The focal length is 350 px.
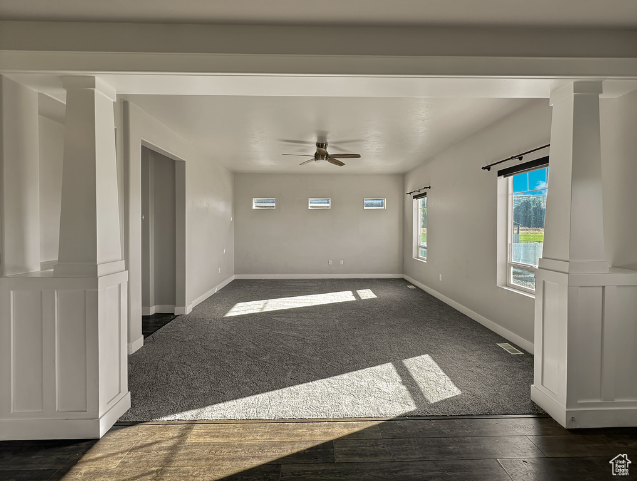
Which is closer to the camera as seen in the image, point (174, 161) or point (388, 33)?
point (388, 33)

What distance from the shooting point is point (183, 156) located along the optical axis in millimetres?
5262

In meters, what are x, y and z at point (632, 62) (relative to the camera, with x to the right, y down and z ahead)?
(2.09, -1.19, 2.36)

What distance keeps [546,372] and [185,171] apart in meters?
5.01

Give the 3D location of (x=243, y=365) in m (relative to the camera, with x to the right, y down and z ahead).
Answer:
(-0.71, 1.20, 3.40)

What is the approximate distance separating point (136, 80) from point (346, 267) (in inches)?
288

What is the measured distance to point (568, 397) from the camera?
2.35 meters

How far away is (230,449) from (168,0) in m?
2.65

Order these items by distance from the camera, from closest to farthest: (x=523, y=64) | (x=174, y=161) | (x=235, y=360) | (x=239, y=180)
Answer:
(x=523, y=64)
(x=235, y=360)
(x=174, y=161)
(x=239, y=180)

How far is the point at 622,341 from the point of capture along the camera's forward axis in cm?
238

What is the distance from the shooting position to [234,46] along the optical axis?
2318 millimetres

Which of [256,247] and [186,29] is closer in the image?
[186,29]

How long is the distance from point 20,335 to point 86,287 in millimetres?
511

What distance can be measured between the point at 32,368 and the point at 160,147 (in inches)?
118

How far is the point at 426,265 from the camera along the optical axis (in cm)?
735

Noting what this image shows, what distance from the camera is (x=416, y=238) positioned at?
27.5ft

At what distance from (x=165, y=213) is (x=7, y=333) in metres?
3.42

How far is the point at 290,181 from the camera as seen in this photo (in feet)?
29.7

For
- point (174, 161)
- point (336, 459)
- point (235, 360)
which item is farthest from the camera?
point (174, 161)

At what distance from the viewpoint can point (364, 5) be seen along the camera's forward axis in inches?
83.0

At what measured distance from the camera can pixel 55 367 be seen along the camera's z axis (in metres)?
2.25

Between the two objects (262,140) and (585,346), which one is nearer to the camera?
(585,346)

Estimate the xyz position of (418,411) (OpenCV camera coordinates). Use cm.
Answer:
(71, 122, 253)
